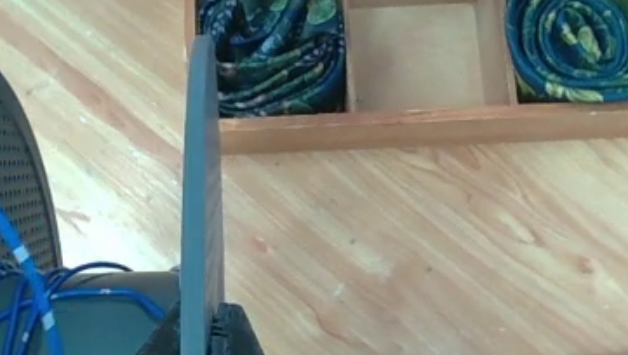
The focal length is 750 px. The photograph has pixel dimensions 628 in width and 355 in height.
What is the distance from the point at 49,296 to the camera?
164 millimetres

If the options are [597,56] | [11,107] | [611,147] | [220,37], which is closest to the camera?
[11,107]

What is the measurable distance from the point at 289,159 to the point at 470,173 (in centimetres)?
10.5

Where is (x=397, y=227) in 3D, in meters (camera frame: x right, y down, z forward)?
(0.047, 0.029, 0.438)

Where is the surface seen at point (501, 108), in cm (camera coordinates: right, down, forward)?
(9.7, -3.5, 40.5)

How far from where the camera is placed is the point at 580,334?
0.43 metres

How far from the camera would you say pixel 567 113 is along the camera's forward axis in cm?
40.7

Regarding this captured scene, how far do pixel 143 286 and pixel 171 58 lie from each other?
0.31 m

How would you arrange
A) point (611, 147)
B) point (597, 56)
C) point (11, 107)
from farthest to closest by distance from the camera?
point (611, 147) > point (597, 56) > point (11, 107)

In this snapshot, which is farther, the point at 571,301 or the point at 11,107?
the point at 571,301

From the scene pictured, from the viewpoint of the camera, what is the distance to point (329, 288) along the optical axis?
428 mm

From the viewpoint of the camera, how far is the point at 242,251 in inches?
16.95

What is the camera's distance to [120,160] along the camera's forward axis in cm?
44.2

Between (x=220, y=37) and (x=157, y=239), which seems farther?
(x=157, y=239)

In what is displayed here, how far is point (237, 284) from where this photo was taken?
426 millimetres

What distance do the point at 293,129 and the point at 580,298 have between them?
187 millimetres

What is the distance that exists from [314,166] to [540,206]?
0.13 m

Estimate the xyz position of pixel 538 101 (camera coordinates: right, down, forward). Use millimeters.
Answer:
(117, -39, 412)

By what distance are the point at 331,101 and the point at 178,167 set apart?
0.326ft

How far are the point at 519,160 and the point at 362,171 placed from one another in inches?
3.57

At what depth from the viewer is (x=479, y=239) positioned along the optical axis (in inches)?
17.22

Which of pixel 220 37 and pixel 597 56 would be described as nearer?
pixel 220 37

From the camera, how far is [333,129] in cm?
40.9
